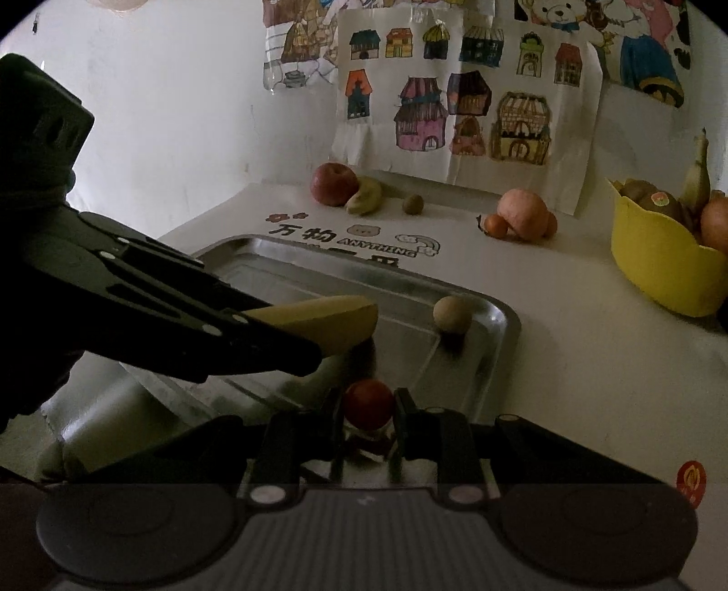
Determine the distance from the small red fruit at (x=368, y=404) to the small tan round fruit at (x=451, y=313). Report lengths in centimetres. No need to be exact. Number only.
12
How big is the depth gap between the small tan round fruit at (x=451, y=313) and the small red fruit at (x=368, y=404) (centimetres)? No need to be exact. Number only.
9
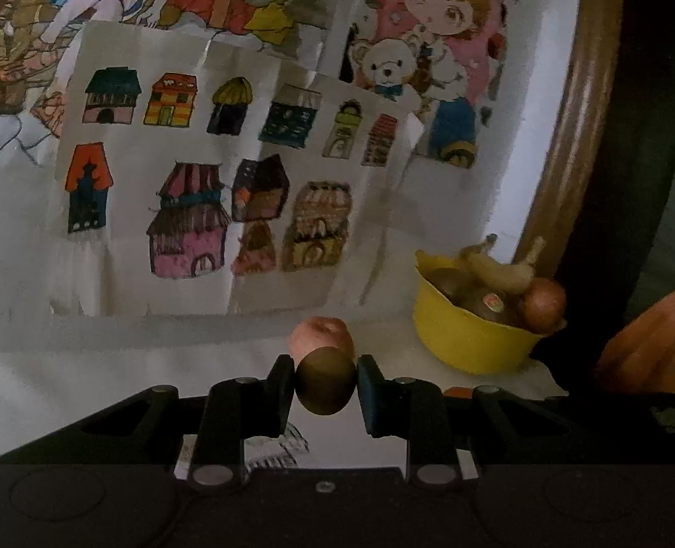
Determine the distance from the spot at (x=429, y=91) to the brown kiwi at (x=326, y=380). Report lengths in centimetres. No need to be exact. Number only.
40
How big is the depth gap between the spot at (x=429, y=91) and the brown kiwi at (x=326, y=380) (centimetres)? No need to be exact. Number only.
28
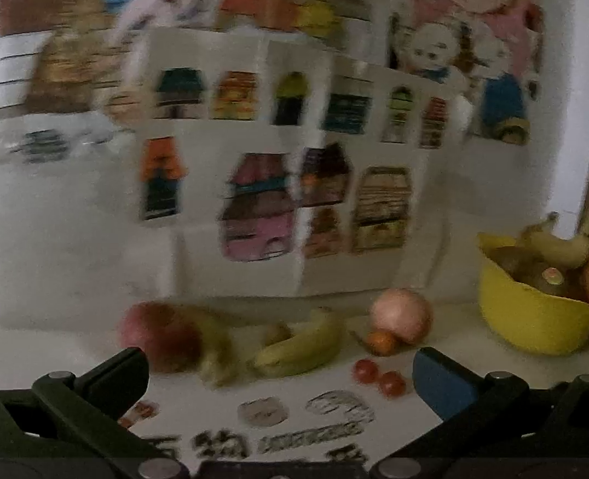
Determine the distance from the yellow bowl at (x=533, y=319) to the small orange fruit at (x=381, y=341). Report lengths in centimetres. No need to be exact. Number only.
18
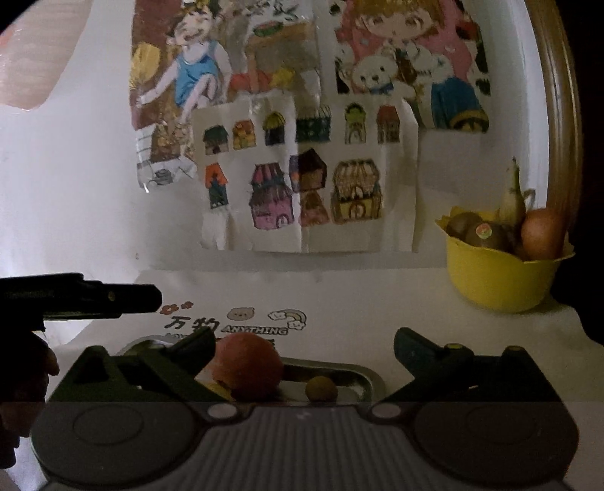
Determine the distance from the spot at (x=258, y=389) to the yellow bowl at (x=498, y=280). Report lengths in centimetres. No need to be exact. Number only.
28
